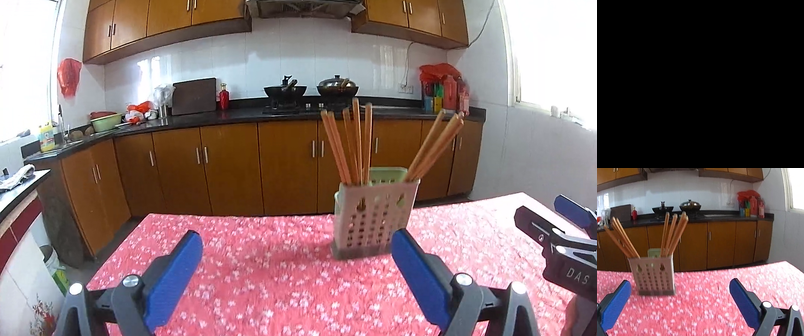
Question: Given the spot at (600, 245) and the holder near (655, 277), return the one farther from the camera. Use a full sentence.
Answer: As for the spot at (600, 245) and the holder near (655, 277), the farther away is the spot at (600, 245).

Question: How far is the spot at (720, 240) from where the picture was taken? Use a full sentence.
Answer: The camera sees the spot at (720, 240) at a depth of 1.60 meters.

Question: How far from the camera would you say the spot at (668, 211) is? Tell me briefly.
Answer: The spot at (668, 211) is at a depth of 1.53 meters.

Question: How far do you reckon the holder near (655, 277) is from the spot at (668, 211)? Use a full sentence.
Answer: The estimated distance from the spot at (668, 211) to the holder near (655, 277) is 1.39 meters.

Question: For the spot at (770, 269) and the spot at (700, 269), which is farther from the camera? Use a full sentence.
Answer: Of the spot at (770, 269) and the spot at (700, 269), the one farther from the camera is the spot at (700, 269).

Question: Which sits further from the lens, the spot at (640, 260) or the spot at (771, 216)? Use a full sentence.
Answer: Between the spot at (771, 216) and the spot at (640, 260), the more distant from the lens is the spot at (771, 216).

